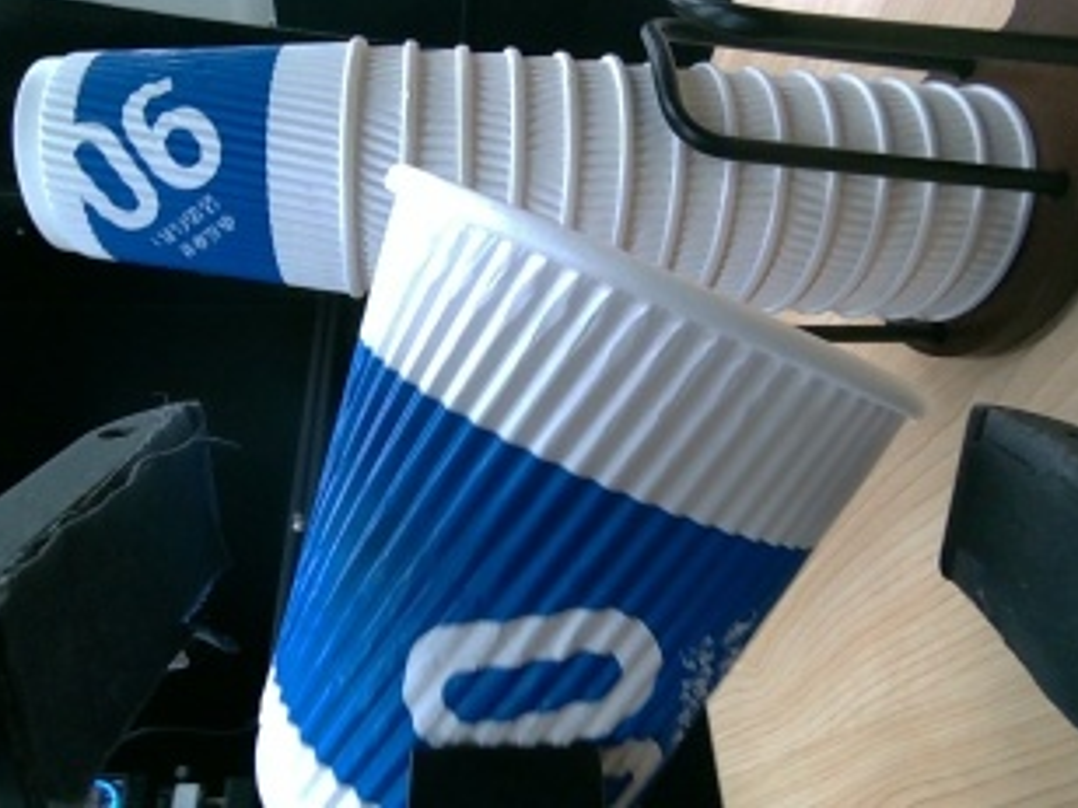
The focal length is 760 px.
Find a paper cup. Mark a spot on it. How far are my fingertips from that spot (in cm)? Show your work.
Where the fingertips would meet: pixel (575, 445), depth ≈ 11.2 cm
Paper cup: pixel (607, 442), depth ≈ 6.8 cm
Forward = object depth - fingertip depth = 6.8 - 11.2 = -4.4 cm
Right of the fingertips ≈ -0.1 cm
Down from the fingertips ≈ -0.4 cm
Distance = √(forward² + right² + down²) = √((-4.4)² + (-0.1)² + (-0.4)²) = 4.4 cm
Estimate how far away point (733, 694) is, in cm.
45.9
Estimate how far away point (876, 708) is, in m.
0.32
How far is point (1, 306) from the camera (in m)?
1.39
